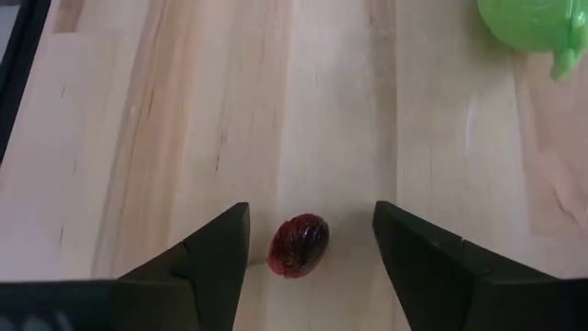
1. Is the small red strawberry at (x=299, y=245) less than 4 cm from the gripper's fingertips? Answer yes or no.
Yes
